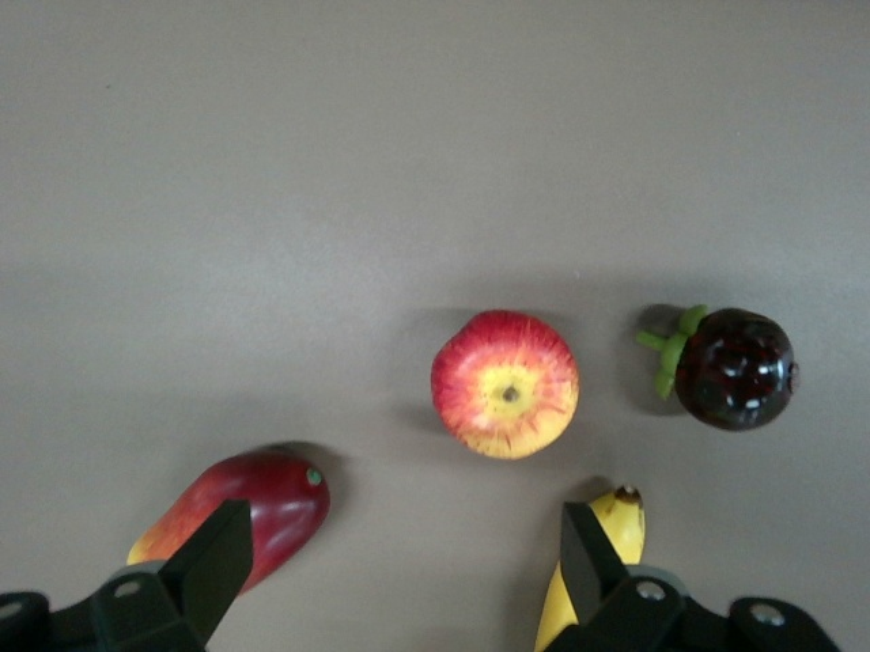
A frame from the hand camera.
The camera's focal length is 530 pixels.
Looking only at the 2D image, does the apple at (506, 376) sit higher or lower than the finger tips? higher
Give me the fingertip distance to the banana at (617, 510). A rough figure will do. 6 inches
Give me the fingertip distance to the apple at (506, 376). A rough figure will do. 4 inches
